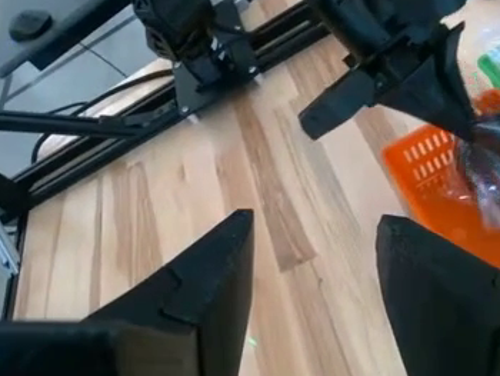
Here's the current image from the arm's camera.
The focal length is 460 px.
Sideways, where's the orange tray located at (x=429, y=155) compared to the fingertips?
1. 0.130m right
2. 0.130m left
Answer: 1.
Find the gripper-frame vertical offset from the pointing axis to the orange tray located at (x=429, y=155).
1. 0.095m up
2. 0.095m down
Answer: 2.
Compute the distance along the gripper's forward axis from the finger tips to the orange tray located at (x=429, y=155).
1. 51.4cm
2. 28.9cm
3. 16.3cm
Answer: 2.
